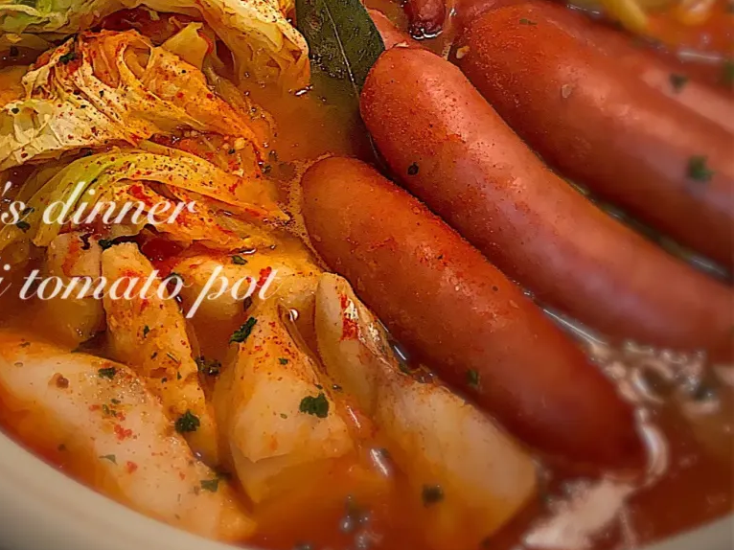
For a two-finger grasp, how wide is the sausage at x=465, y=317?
0.026 m
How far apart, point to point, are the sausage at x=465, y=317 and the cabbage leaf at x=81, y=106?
0.123 m
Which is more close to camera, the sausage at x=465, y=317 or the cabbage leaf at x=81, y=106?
the sausage
